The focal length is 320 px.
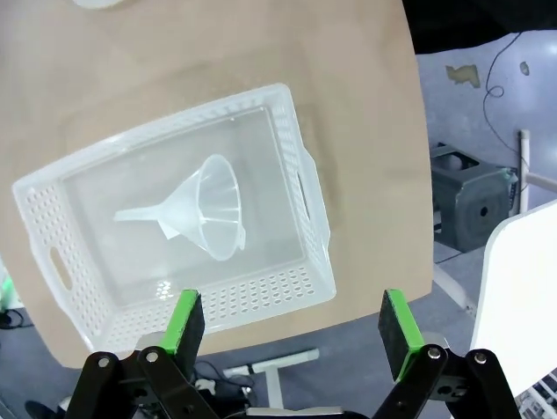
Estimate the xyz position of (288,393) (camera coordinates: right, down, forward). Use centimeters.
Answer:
(5.8, 108.6, 166.9)

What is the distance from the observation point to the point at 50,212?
28.8 centimetres

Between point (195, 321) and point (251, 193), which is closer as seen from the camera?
point (195, 321)

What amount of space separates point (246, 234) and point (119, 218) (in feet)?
0.490

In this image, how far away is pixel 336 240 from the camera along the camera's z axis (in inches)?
14.82

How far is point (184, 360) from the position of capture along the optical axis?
101 millimetres

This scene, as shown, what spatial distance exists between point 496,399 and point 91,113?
0.395 metres

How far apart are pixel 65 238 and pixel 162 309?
14.5 cm

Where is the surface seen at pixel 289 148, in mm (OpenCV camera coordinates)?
(10, -57, 290)

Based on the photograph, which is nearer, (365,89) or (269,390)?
(365,89)

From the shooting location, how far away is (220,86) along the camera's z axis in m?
0.313

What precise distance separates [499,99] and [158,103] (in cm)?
163.0

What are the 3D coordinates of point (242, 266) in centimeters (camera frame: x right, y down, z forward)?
(-4.2, 6.7, 36.9)

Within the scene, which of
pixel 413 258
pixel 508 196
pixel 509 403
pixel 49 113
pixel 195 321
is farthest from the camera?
pixel 508 196

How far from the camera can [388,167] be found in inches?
14.15

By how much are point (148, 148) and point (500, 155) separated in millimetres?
1661

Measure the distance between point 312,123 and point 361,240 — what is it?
154mm

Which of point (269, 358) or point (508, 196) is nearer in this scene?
point (508, 196)

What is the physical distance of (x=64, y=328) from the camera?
363 mm

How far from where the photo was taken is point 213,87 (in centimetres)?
31.2

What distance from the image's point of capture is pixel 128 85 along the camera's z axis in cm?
29.9

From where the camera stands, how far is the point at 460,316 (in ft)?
5.317

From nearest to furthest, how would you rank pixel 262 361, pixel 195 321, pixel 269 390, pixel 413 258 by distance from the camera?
pixel 195 321 → pixel 413 258 → pixel 269 390 → pixel 262 361
